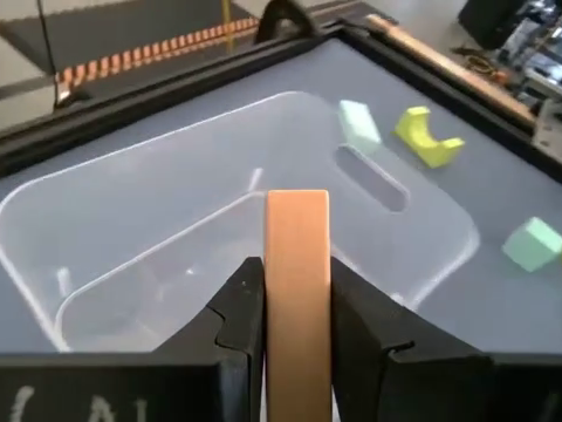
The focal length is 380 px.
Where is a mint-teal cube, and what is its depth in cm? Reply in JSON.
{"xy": [534, 245], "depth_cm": 31.0}
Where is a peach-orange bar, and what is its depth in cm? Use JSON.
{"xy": [297, 209], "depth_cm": 9.1}
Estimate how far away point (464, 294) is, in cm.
28.3
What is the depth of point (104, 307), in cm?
20.0
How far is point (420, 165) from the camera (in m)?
0.377
